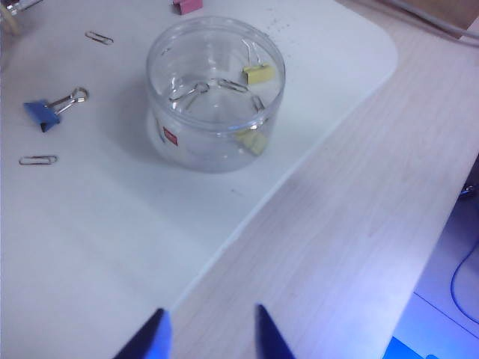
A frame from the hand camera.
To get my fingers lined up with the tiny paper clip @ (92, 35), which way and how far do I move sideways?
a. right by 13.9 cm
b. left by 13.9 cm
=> b.
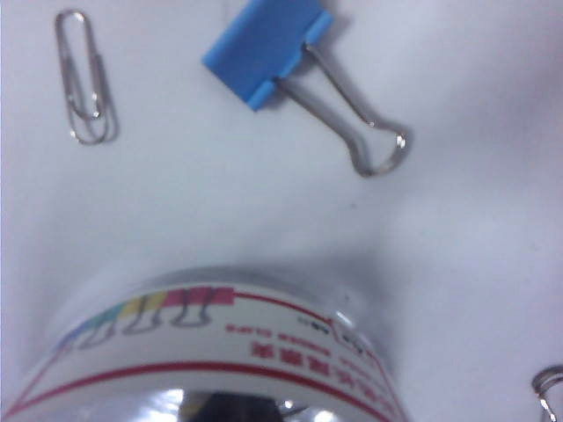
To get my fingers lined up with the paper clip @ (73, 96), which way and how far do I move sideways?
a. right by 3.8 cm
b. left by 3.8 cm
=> b.
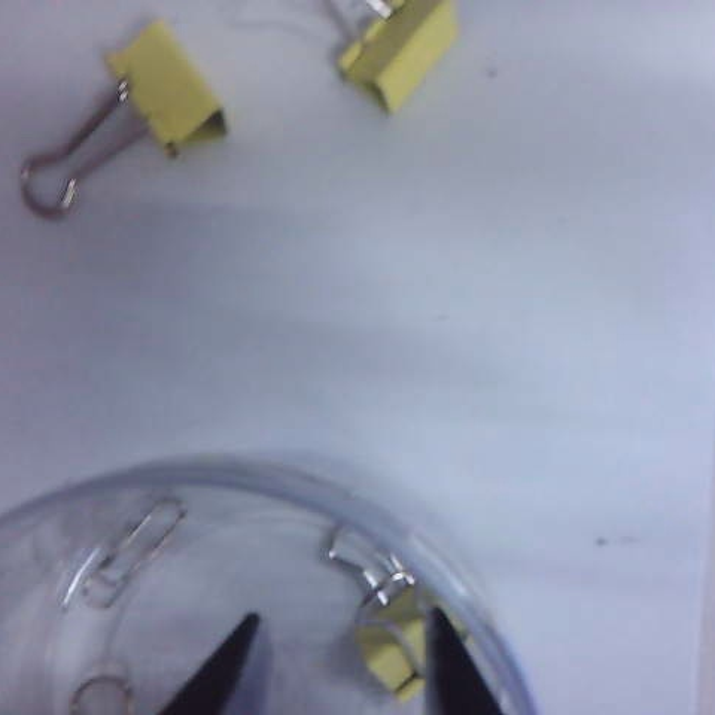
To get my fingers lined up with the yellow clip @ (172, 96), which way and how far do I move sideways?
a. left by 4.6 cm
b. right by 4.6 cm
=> a.
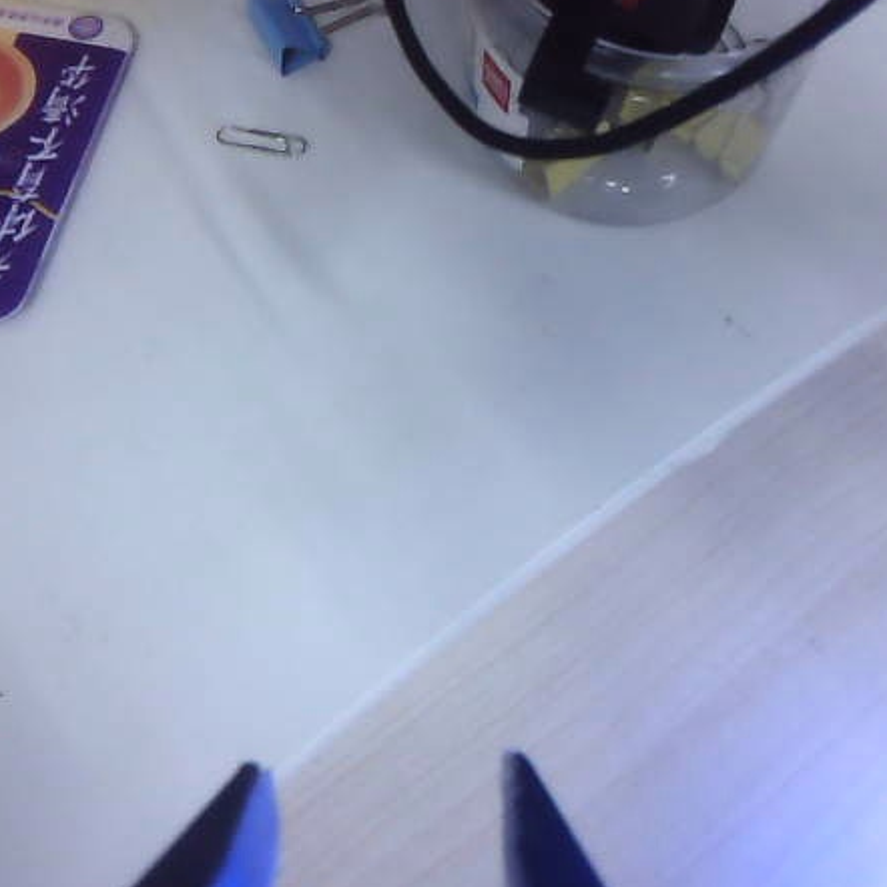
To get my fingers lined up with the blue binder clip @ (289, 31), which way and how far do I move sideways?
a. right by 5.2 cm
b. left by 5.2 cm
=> b.
